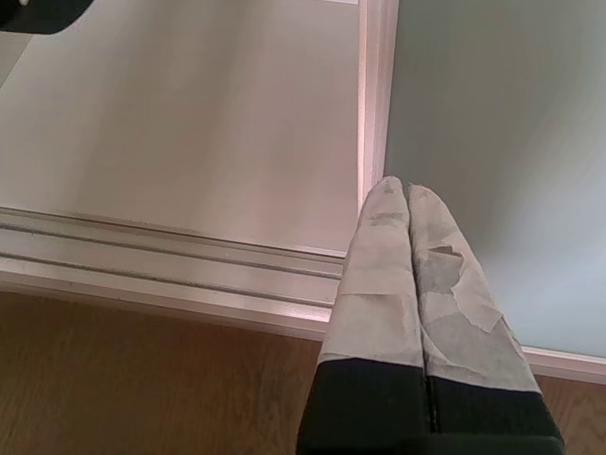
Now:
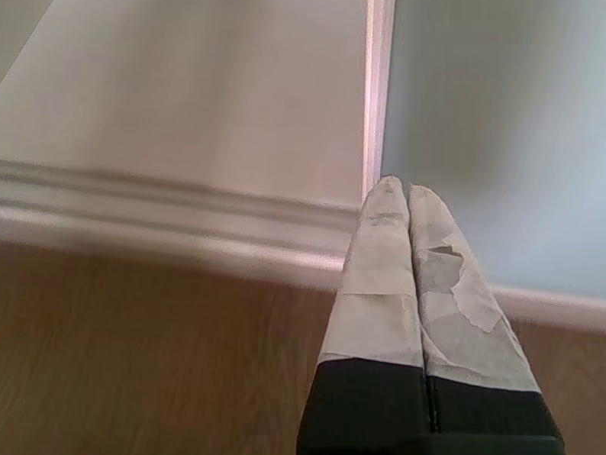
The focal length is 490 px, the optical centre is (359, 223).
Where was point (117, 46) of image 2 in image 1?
[104, 79]
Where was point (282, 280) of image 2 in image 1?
[275, 331]
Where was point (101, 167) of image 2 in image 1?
[84, 212]
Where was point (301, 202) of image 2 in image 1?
[294, 251]
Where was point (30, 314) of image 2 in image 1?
[9, 367]
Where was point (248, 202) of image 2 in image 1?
[239, 251]
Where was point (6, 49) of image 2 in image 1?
out of view
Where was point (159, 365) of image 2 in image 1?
[145, 424]
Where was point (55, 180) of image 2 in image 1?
[36, 226]
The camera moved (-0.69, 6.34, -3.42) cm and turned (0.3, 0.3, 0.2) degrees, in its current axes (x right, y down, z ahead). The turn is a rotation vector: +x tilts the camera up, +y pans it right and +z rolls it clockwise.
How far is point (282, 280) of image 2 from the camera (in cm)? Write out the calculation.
Same point in image 1: (275, 331)
Lens distortion: small
Without the rotation = (275, 331) rotated by (-0.3, -0.3, -0.2) degrees = (273, 334)
Parallax in y = 334 − 280 = 54 px
Pixels from centre = 334 − 223 = 111 px
Depth = (focal length × move down − pixels from centre × move ahead) / parallax = (490 × 6.34 − 111 × (-3.42)) / 54 = (3106.6 − (-379.62)) / 54 = 3486.22 / 54 = 64.6 cm
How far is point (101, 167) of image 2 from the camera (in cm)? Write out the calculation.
Same point in image 1: (84, 212)
Lens distortion: small
Without the rotation = (84, 212) rotated by (-0.3, -0.3, -0.2) degrees = (81, 216)
Parallax in y = 216 − 167 = 49 px
Pixels from centre = 216 − 223 = -7 px
Depth = (focal length × move down − pixels from centre × move ahead) / parallax = (490 × 6.34 − (-7) × (-3.42)) / 49 = (3106.6 − 23.94) / 49 = 3082.66 / 49 = 62.9 cm
